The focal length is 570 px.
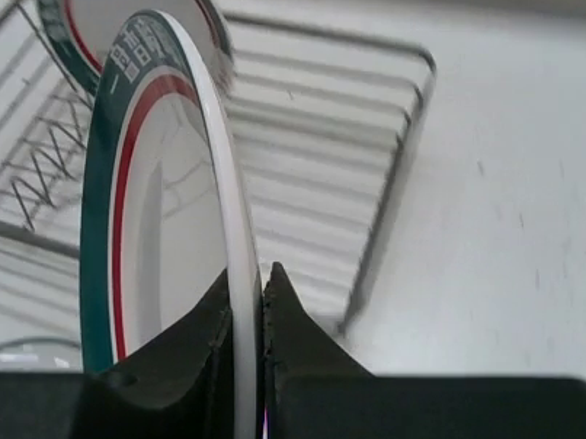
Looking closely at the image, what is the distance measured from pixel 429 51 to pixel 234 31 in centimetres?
22.3

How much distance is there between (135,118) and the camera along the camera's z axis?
221mm

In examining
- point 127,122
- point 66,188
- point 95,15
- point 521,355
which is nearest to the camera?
point 127,122

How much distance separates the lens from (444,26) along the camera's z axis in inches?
25.03

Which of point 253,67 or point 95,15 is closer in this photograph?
point 95,15

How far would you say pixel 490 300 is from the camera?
0.470 metres

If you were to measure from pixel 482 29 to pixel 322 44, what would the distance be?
0.581ft

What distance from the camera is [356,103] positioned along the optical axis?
1.926 feet

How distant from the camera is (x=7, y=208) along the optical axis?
1.805 ft

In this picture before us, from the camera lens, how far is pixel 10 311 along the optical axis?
0.492m

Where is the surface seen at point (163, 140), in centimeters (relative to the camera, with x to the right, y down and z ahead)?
(-4.8, -3.0, 21.2)

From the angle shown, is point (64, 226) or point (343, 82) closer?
point (64, 226)

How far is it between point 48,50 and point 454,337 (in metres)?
0.513

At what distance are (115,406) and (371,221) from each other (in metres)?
0.482

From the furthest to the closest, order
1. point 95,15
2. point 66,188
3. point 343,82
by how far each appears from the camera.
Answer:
point 343,82
point 66,188
point 95,15

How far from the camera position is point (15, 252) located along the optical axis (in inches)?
20.59

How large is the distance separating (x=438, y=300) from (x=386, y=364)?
2.78 inches

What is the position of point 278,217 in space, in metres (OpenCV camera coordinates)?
(-0.013, -0.002, 0.523)

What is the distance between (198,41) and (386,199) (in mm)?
219

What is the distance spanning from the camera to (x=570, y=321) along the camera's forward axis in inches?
17.99

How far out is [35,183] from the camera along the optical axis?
56.2 centimetres

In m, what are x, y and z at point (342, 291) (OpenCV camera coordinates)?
(0.041, 0.060, 0.483)
